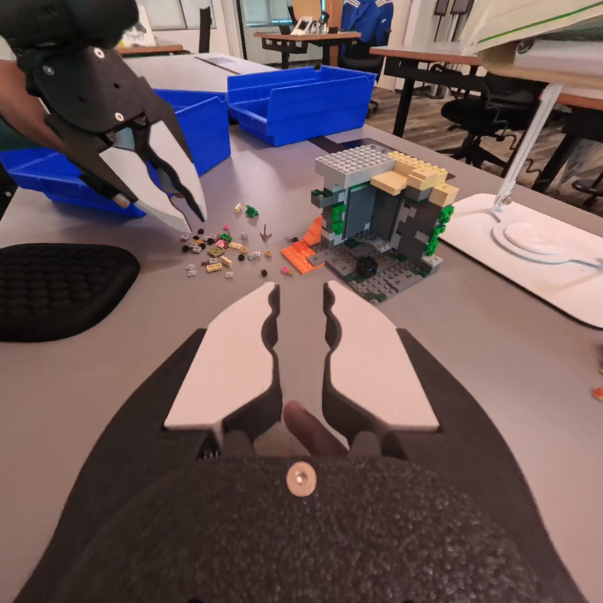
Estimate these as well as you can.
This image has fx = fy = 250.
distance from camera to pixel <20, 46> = 7 inches
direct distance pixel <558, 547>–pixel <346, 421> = 7 inches
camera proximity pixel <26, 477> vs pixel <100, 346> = pixel <26, 477>
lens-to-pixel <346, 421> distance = 3 inches
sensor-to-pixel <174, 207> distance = 10 inches
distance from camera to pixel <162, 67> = 41 inches
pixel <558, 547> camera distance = 5 inches
